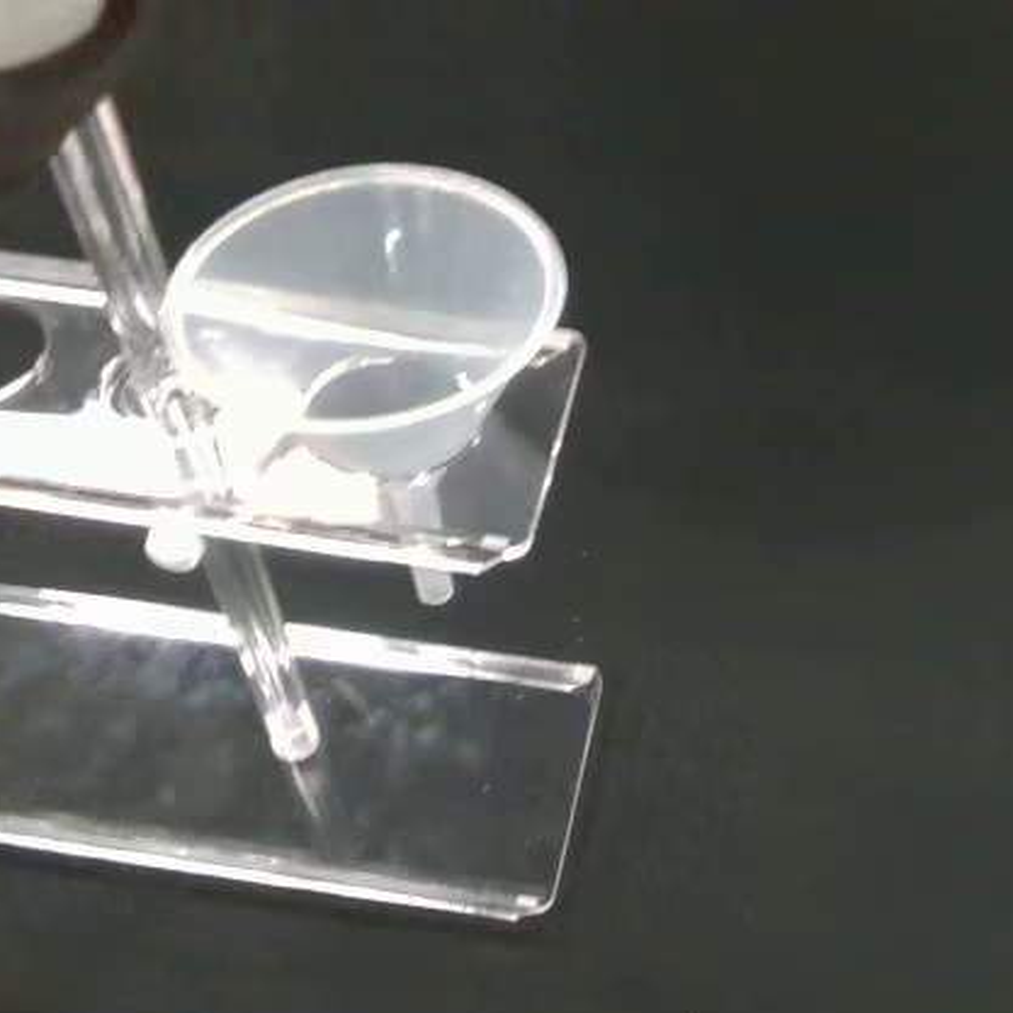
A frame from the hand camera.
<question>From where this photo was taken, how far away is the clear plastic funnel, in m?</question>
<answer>Depth: 0.374 m.</answer>
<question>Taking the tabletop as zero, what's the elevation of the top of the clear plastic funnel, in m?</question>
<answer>It reaches 0.218 m.</answer>
